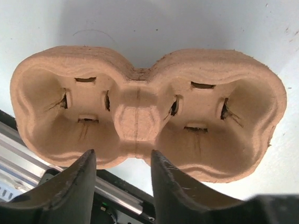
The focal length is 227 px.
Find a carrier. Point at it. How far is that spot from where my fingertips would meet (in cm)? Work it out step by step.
Where the fingertips would meet: at (122, 153), depth ≈ 14.9 cm
Carrier: at (148, 116), depth ≈ 17.2 cm
Ahead = object depth − fingertip depth = 17.2 − 14.9 = 2.3 cm
Right of the fingertips ≈ 1.9 cm
Down from the fingertips ≈ -2.6 cm
Distance = √(ahead² + right² + down²) = √(2.3² + 1.9² + (-2.6)²) = 4.0 cm
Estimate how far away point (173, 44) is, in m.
0.23
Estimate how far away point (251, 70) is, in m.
0.15
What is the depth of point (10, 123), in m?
0.31
